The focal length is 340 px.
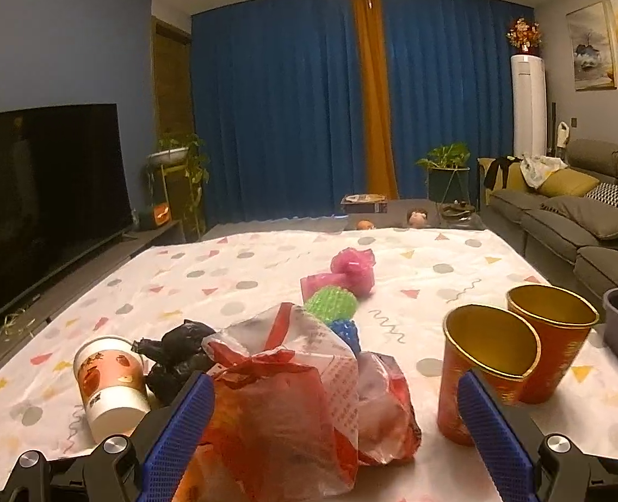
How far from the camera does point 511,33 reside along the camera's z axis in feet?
7.80

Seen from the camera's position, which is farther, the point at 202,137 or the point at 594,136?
the point at 202,137

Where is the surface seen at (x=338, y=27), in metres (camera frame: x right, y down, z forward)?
(0.240, -2.211, 2.765)

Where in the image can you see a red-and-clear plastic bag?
(298, 411)

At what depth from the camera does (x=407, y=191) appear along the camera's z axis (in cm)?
319.3

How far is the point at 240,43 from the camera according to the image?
2.91 metres

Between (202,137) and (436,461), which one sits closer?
(436,461)

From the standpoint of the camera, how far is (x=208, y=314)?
0.41 m

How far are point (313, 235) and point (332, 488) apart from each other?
0.54 meters

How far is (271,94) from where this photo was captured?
10.038ft

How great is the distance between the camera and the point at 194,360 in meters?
0.23

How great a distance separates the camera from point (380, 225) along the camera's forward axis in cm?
147.0

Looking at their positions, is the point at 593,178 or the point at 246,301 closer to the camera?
the point at 246,301

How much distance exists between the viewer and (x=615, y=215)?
1.24 meters

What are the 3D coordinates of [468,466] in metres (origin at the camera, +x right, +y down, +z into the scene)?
(0.104, 0.140, 0.169)

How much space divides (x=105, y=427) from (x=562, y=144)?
140.14 inches

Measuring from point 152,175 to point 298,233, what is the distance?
6.529 ft

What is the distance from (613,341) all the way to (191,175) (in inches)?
97.18
